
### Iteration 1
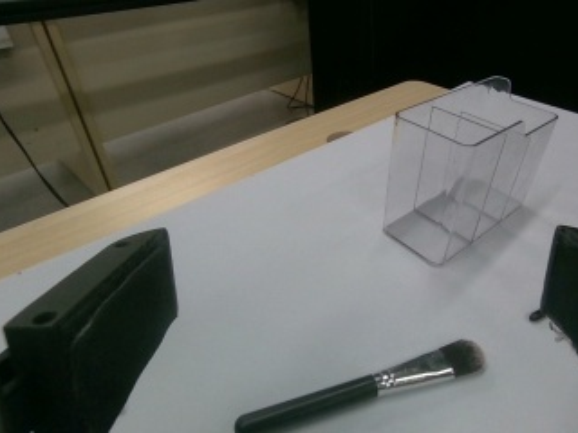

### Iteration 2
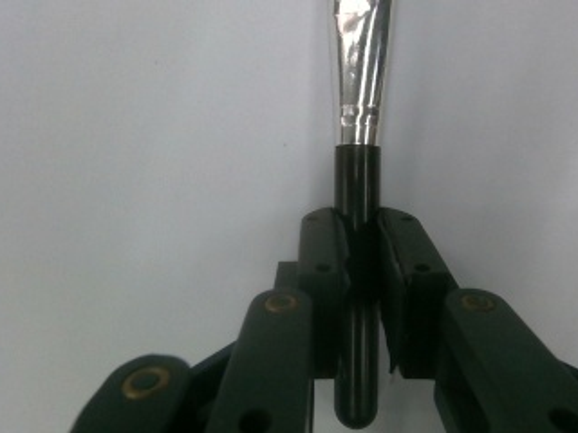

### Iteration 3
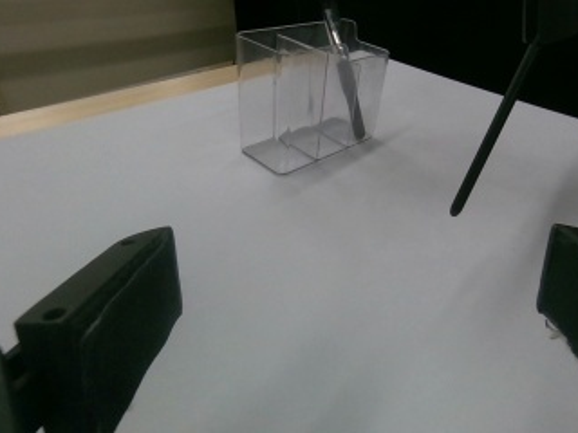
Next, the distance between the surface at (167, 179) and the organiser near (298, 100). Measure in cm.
12.1 cm

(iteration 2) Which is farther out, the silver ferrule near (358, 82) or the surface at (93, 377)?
The surface at (93, 377)

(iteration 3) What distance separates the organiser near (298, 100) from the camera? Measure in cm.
29.6 cm

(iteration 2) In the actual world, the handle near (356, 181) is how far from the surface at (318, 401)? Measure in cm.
5.9 cm

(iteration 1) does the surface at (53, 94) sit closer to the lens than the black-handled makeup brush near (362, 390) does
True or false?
False

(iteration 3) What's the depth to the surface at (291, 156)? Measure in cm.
32.4 cm

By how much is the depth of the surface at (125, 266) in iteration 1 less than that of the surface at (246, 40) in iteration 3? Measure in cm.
21.8 cm

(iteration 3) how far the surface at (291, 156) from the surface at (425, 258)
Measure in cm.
13.6 cm

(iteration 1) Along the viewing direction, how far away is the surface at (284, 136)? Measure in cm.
50.2 cm

